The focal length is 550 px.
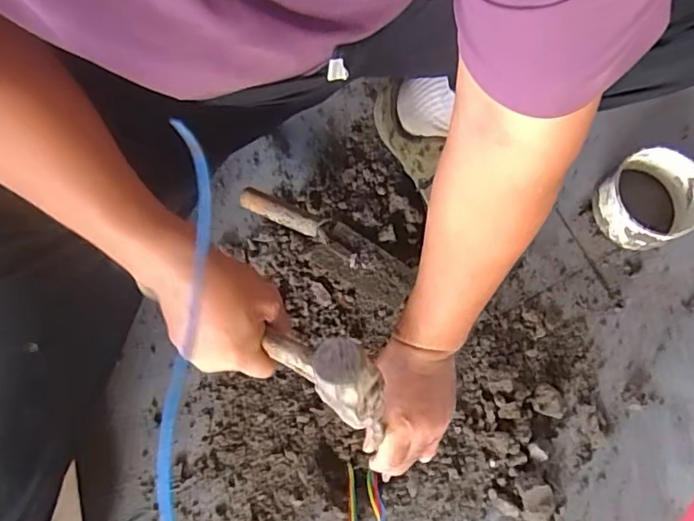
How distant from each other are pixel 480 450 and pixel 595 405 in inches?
5.81

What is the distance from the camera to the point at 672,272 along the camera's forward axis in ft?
2.249

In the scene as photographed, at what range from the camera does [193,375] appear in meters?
0.656

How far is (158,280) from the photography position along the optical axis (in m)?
0.433

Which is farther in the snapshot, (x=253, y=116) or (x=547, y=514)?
(x=547, y=514)

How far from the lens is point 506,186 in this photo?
36.0cm

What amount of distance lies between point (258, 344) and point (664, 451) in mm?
504

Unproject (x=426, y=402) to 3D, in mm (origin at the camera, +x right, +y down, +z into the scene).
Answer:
(73, 129, 502)

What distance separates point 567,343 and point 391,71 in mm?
382

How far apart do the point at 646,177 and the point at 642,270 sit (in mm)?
119

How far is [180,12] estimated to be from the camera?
0.986 ft

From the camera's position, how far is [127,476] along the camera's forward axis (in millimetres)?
641

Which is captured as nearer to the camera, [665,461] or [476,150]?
[476,150]

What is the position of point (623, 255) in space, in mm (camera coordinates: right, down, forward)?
(348, -7, 688)

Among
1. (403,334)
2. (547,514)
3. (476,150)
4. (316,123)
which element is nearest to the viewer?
(476,150)

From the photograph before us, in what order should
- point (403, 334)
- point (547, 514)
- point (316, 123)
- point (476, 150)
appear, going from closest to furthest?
point (476, 150)
point (403, 334)
point (547, 514)
point (316, 123)

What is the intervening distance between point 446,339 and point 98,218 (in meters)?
0.295

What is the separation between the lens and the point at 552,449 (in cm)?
64.0

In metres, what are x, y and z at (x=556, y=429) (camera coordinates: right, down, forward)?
(0.246, 0.199, 0.646)

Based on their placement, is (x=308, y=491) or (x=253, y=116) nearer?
(x=253, y=116)

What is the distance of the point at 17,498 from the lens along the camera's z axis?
49.1 centimetres

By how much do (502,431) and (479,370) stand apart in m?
0.073

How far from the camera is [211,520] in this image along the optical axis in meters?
0.625
